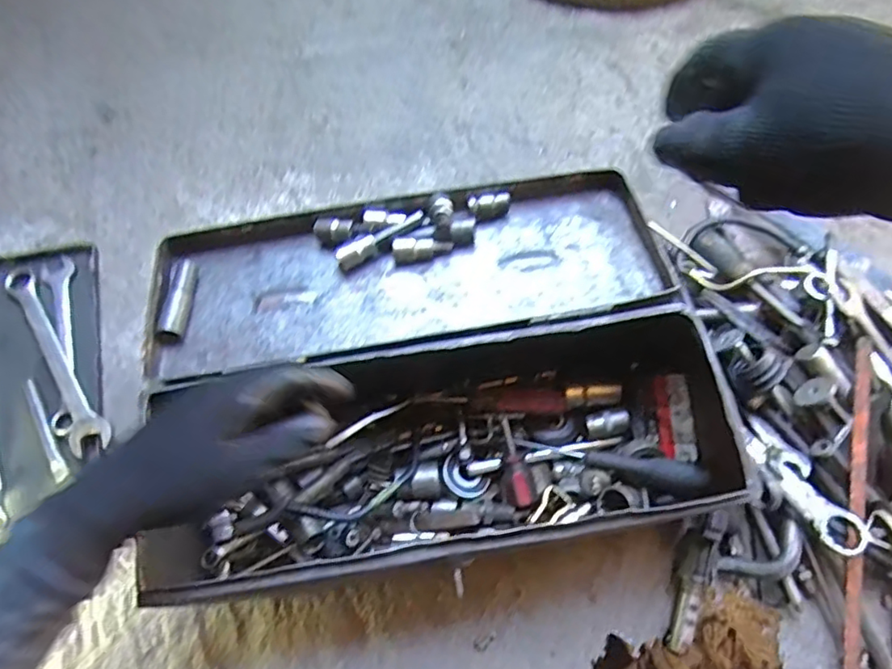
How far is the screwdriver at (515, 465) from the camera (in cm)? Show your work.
Edge pixels: (503, 416), (526, 508)
Real size across the line of sight ≈ 8.5 cm
Size in pixels = √((526 − 503)² + (508 − 416)²) = 95 px
Focal length ≈ 580 px
Distance = focal length × real size ÷ size in pixels = 580 × 8.5 ÷ 95 = 51.9 cm
